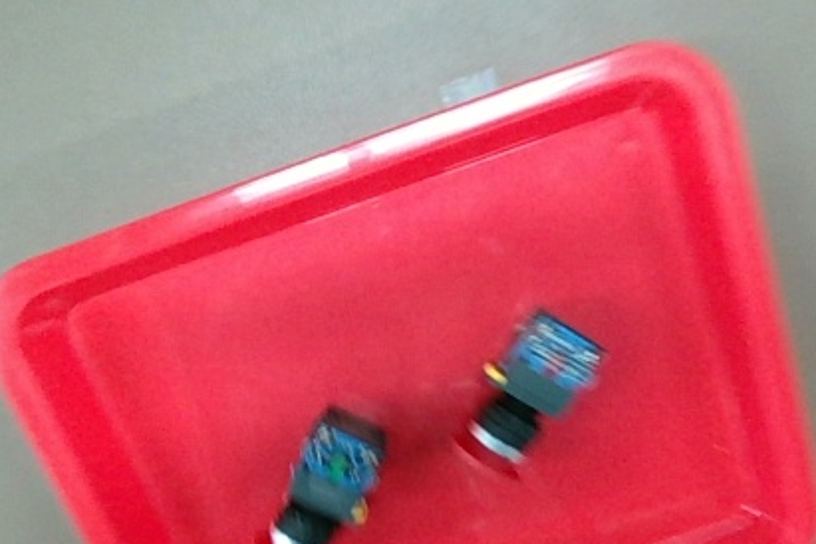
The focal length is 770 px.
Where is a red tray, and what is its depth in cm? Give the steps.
Position in the image: (169, 352)
Opposite edges: (84, 535), (772, 291)
Size in the image = √((772 − 84)² + (535 − 291)²) = 730 px
Real size ≈ 32.9 cm
Distance = focal length × real size ÷ size in the image = 770 × 32.9 ÷ 730 = 34.7 cm
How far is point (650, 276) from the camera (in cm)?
36.5
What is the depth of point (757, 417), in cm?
37.0
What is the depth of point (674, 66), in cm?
31.4
